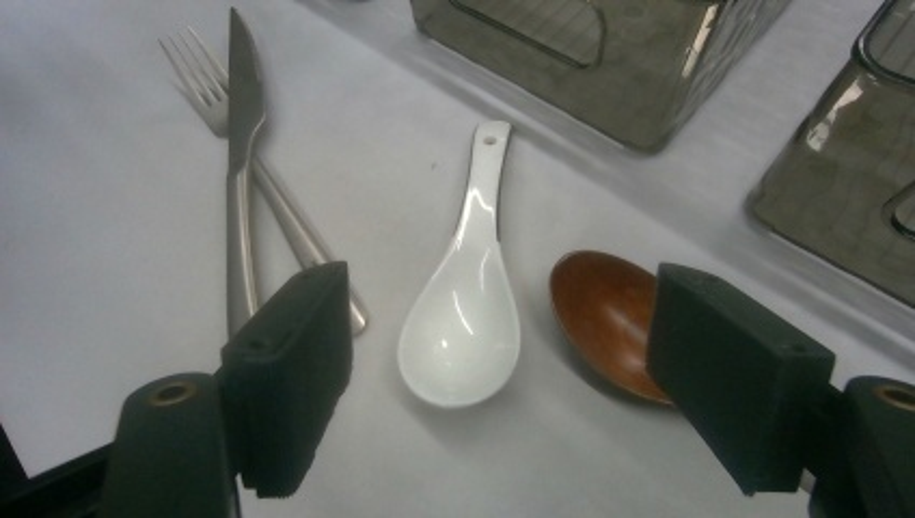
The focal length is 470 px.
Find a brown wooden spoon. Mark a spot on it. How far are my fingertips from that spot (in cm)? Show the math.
Where the fingertips would meet: pixel (494, 286), depth: about 11.2 cm
Brown wooden spoon: pixel (601, 288), depth: about 16.8 cm
Ahead = object depth - fingertip depth = 16.8 - 11.2 = 5.6 cm
Right of the fingertips: about 4.3 cm
Down from the fingertips: about 0.4 cm
Distance = sqrt(ahead^2 + right^2 + down^2) = sqrt(5.6^2 + 4.3^2 + 0.4^2) = 7.1 cm
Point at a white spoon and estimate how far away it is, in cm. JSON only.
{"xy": [458, 348], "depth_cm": 16.3}
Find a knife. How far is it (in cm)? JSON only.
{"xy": [247, 100], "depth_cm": 24.0}
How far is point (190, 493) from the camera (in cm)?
4.8
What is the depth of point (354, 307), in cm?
19.0
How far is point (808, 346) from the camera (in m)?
0.067
